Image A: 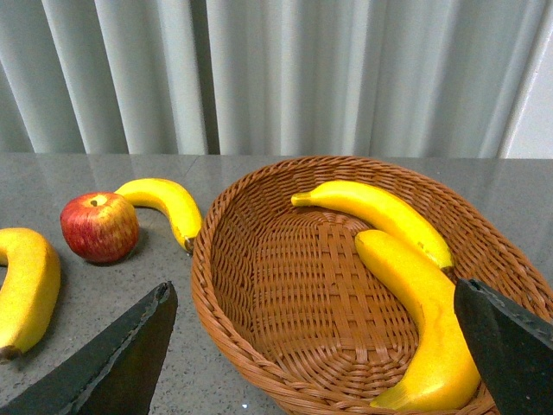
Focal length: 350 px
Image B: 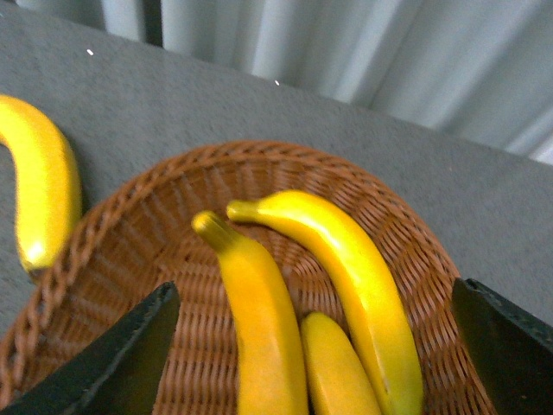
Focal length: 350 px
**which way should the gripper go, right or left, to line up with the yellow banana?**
Left.

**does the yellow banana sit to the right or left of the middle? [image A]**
Right.

